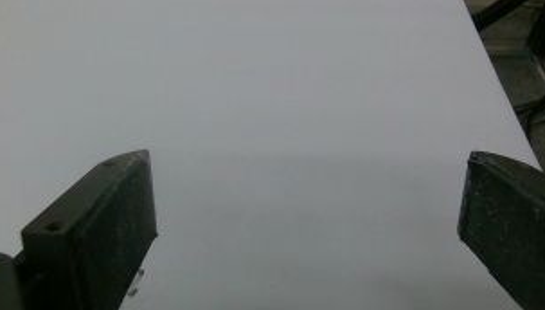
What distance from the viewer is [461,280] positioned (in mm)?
118

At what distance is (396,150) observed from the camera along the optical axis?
152 millimetres

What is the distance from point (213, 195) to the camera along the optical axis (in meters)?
0.143

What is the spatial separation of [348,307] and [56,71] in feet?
0.605

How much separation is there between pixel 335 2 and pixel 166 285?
0.185 m

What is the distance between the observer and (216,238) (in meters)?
0.131

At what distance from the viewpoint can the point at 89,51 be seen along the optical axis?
0.701 feet

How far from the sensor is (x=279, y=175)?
148 mm

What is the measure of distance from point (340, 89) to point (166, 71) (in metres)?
0.087

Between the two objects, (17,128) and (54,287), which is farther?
(17,128)

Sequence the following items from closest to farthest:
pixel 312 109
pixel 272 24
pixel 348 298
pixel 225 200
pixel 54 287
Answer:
pixel 54 287
pixel 348 298
pixel 225 200
pixel 312 109
pixel 272 24

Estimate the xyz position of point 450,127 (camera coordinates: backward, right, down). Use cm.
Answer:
(-15.9, 7.3, -1.1)

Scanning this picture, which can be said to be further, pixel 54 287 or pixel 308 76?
pixel 308 76

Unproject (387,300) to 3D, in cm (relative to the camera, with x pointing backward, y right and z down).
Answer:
(-11.6, 3.4, 4.3)

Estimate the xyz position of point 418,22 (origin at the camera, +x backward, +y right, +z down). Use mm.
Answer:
(-211, 79, -72)

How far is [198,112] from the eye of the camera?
17.4 centimetres

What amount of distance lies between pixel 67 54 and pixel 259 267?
6.59 inches

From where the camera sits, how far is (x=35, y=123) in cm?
17.7

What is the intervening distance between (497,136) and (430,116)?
0.026 metres

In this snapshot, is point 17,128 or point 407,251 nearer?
point 407,251

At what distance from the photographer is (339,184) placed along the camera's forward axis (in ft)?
0.474

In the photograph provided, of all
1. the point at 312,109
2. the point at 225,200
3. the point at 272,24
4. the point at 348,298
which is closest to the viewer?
the point at 348,298

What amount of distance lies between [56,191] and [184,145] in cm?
5.1
